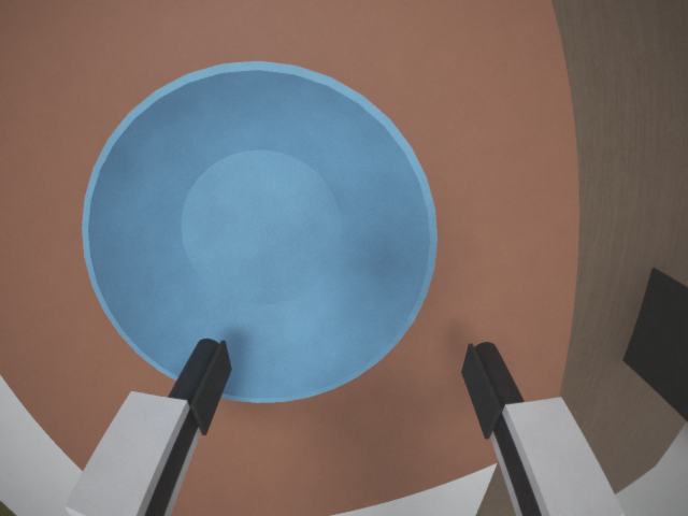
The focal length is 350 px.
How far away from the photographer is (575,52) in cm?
91.0

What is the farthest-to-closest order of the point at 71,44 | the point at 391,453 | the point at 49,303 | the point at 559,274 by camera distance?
the point at 391,453 > the point at 559,274 > the point at 49,303 > the point at 71,44

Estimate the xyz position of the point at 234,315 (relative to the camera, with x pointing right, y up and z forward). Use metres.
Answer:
(-0.052, -0.028, 0.160)

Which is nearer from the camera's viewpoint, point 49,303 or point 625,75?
point 49,303

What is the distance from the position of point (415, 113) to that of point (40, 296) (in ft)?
0.746

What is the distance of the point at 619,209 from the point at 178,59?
5.459 ft

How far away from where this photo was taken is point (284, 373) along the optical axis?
0.152 meters

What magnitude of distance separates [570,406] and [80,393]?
2277 millimetres

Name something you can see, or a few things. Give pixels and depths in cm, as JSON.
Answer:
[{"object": "bowl", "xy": [260, 229], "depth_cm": 15.1}]

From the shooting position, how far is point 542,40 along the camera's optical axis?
0.136 metres

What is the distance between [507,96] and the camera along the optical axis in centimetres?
14.6

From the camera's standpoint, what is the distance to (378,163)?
4.98 inches

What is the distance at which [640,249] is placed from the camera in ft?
4.233

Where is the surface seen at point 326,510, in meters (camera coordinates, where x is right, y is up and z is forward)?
(-0.016, -0.226, 0.255)

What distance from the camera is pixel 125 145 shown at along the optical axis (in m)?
0.101

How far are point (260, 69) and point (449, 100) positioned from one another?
0.296 ft

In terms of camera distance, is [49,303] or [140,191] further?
[49,303]

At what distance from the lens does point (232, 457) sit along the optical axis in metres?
0.212
